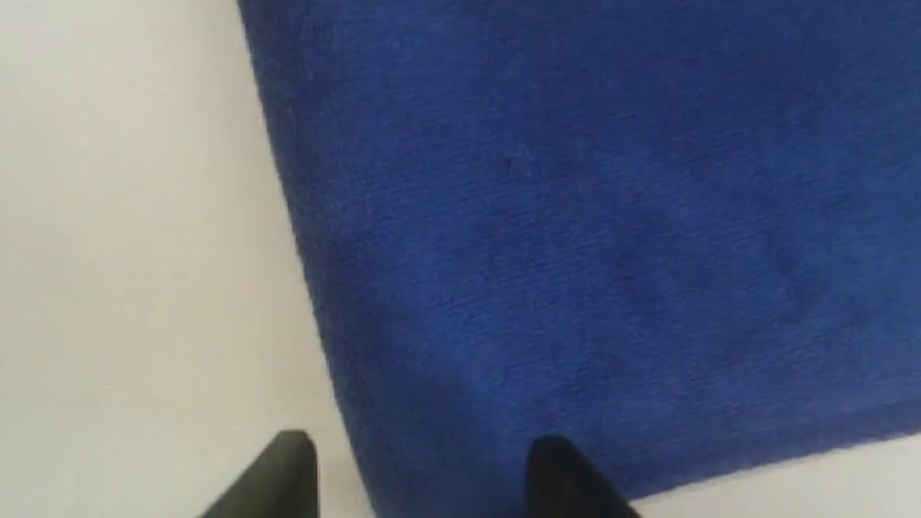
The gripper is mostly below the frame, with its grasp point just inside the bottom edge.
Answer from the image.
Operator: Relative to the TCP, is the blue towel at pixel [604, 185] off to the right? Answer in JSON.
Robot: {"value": true}
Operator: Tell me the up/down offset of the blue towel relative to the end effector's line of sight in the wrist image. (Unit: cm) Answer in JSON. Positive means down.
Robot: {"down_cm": -4.1}
